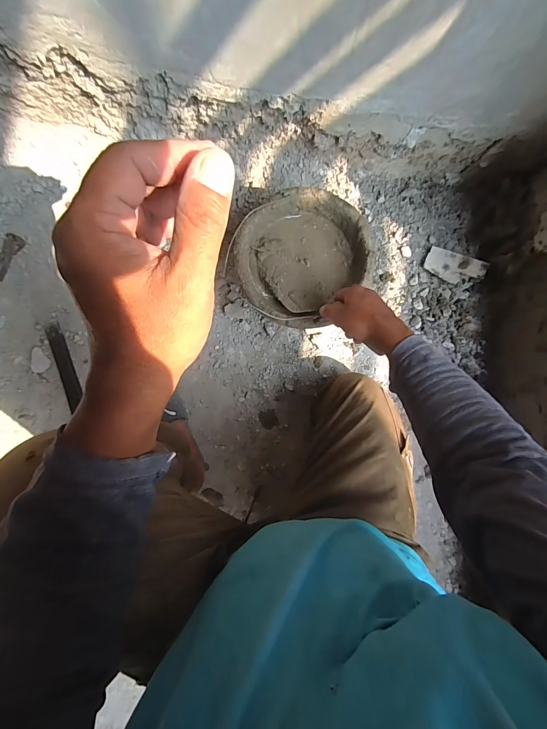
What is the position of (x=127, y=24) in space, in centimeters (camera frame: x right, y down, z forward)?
(-19.3, -45.1, 43.2)

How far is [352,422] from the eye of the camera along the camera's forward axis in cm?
58.1

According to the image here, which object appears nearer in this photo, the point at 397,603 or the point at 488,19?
the point at 397,603

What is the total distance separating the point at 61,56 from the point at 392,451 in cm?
80.1

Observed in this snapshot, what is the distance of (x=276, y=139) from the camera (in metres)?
0.660

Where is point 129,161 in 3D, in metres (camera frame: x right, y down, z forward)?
(-0.063, -0.089, 0.143)

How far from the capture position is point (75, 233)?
0.143 metres

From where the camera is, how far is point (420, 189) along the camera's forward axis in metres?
0.760

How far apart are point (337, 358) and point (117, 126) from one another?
0.655m

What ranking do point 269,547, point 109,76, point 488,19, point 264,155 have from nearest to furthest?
1. point 269,547
2. point 488,19
3. point 109,76
4. point 264,155

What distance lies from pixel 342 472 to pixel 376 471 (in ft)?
0.195

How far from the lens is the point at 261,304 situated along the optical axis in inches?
23.06

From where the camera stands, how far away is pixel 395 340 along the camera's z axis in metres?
0.428

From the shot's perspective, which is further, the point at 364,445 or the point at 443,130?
the point at 443,130

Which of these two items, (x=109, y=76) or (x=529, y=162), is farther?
(x=529, y=162)

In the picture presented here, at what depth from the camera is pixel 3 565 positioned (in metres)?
0.195

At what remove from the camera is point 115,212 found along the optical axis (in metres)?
0.145

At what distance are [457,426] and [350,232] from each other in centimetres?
40.8

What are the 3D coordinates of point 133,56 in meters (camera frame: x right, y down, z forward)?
(-0.206, -0.452, 0.478)

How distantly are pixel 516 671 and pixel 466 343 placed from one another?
695 millimetres

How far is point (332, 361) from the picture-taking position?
75.5 cm

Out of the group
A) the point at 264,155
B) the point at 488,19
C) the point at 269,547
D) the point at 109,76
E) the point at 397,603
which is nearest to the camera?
the point at 397,603

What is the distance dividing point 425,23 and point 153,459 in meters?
0.596
